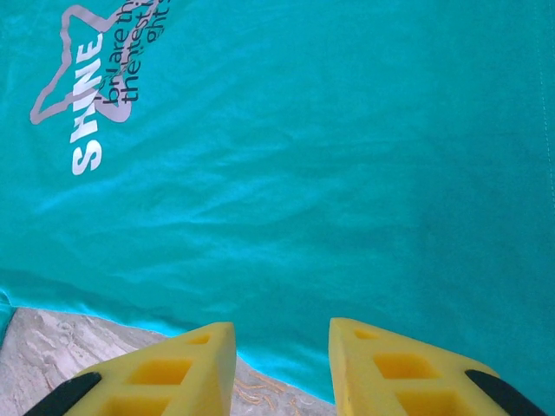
> The spot at pixel 522,100 and the spot at pixel 127,158: which one is nearer to the camera?
spot at pixel 522,100
> Not the pixel distance, the real one: how far is the spot at pixel 187,257 from the spot at pixel 165,19? In centimetres, please.
20.8
> How far into the scene is the spot at pixel 238,321, counting from the camera? In centimetres, please.
19.4
